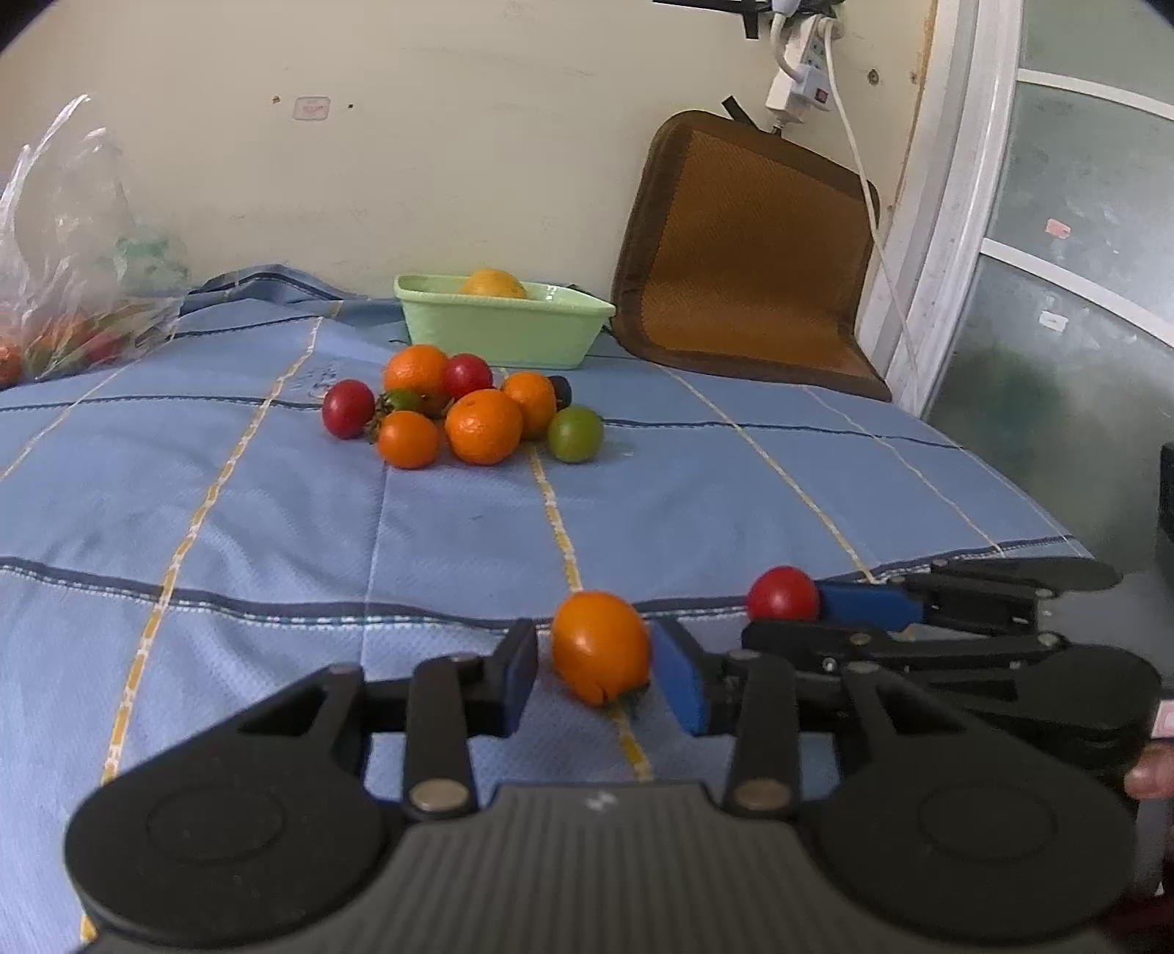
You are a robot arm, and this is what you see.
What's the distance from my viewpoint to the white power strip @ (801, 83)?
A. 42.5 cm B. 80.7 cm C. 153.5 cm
A. 42.5 cm
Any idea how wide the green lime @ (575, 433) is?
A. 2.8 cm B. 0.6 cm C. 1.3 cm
A. 2.8 cm
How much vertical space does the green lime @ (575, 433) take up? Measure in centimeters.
2.5 cm
